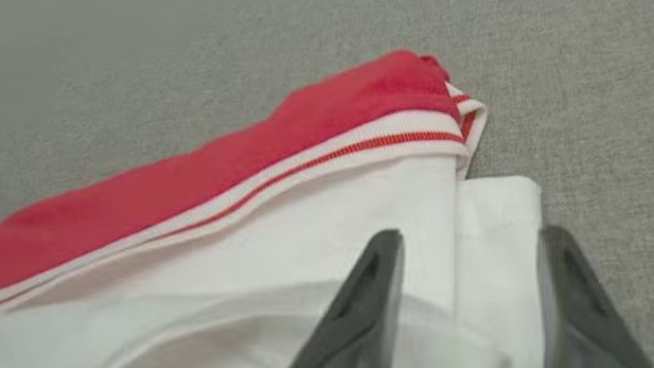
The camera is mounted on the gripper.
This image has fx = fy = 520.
Could you estimate how far the spot at pixel (x=36, y=102) is from the camera? approximately 32.7 centimetres
Please tell me the depth of the spot at pixel (x=391, y=31) as seen from the camera. approximately 24.3 centimetres
The spot at pixel (x=229, y=49) closer than the spot at pixel (x=429, y=185)? True or false? false
Which of the spot at pixel (x=560, y=185) and the spot at pixel (x=245, y=252) is the camera farther from? the spot at pixel (x=245, y=252)
